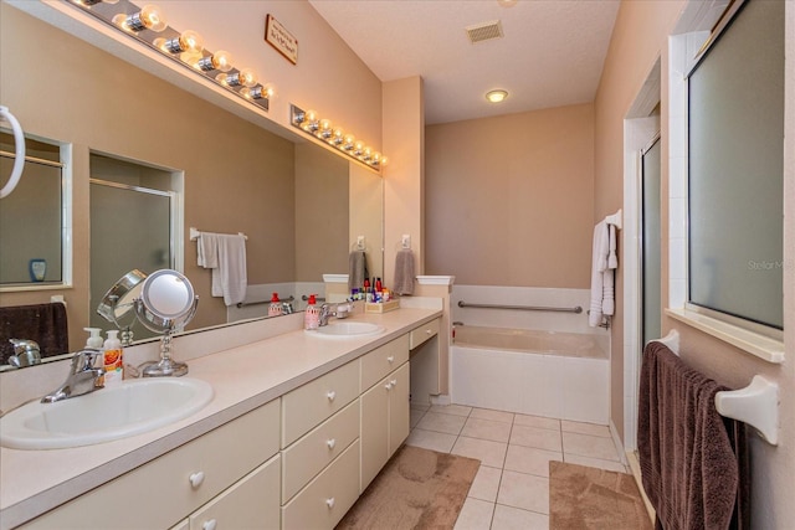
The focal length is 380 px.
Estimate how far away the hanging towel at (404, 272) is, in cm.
298.2
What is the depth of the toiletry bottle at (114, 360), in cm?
109.1
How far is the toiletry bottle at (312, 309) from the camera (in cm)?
207.2
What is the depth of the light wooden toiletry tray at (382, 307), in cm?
275.0
